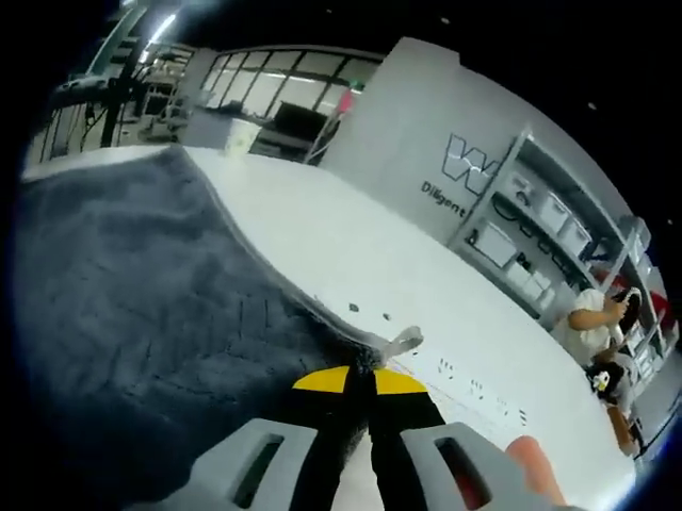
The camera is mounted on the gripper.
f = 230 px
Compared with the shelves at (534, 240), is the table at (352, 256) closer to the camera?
Yes.
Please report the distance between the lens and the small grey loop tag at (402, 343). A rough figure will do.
0.14 metres.
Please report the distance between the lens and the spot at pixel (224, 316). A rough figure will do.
0.11 metres.
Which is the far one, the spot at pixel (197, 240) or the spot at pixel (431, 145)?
The spot at pixel (431, 145).
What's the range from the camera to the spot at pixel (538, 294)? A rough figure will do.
1.66 metres.
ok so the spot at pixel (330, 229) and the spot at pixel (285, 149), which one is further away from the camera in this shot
The spot at pixel (285, 149).
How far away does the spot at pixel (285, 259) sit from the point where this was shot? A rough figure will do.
0.20 metres.
